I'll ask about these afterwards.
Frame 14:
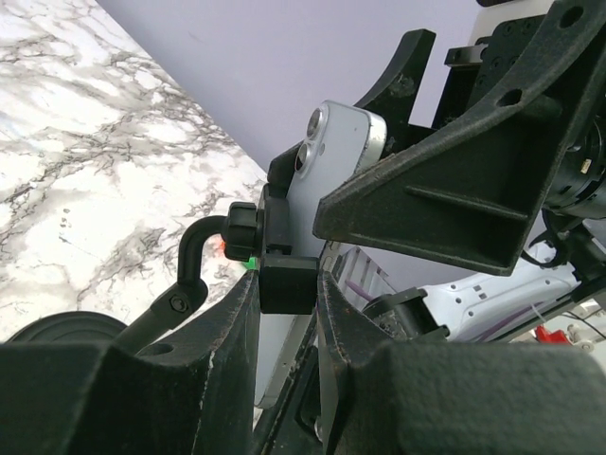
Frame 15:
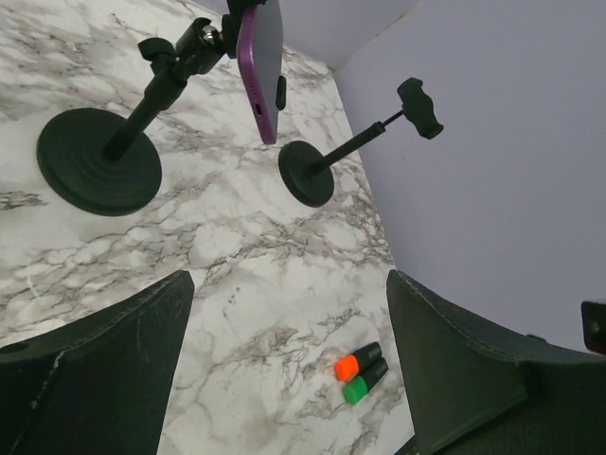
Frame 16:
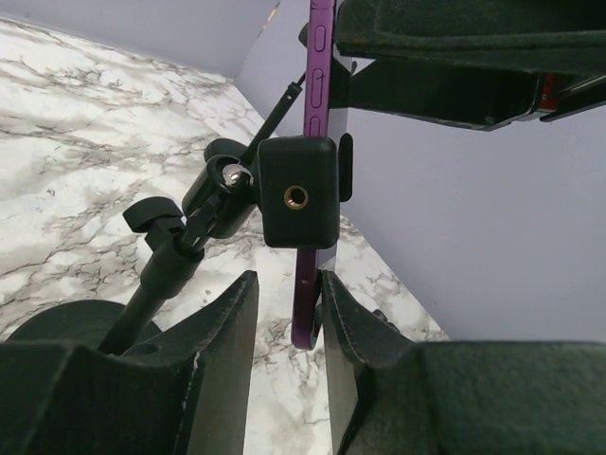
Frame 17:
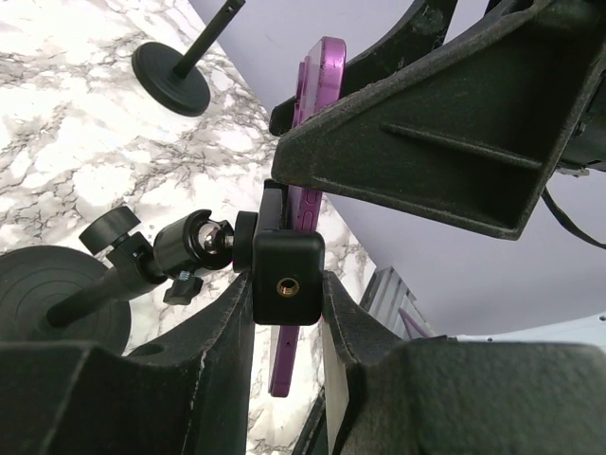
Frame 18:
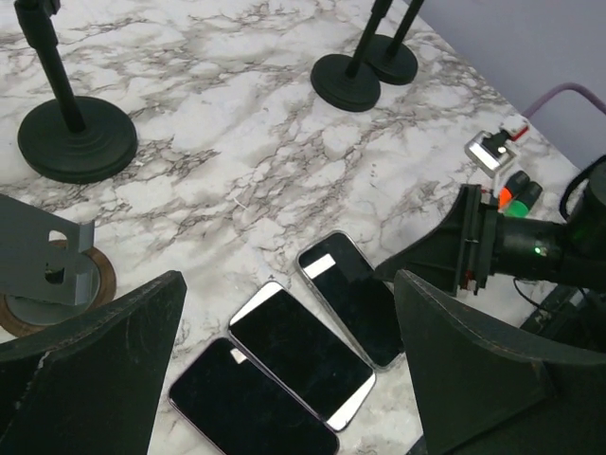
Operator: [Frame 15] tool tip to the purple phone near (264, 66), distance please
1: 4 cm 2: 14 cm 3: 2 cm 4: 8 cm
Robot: 2
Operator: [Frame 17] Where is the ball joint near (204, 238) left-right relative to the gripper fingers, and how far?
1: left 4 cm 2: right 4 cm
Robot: 1
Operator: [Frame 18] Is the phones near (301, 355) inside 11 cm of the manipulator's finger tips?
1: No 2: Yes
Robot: 1
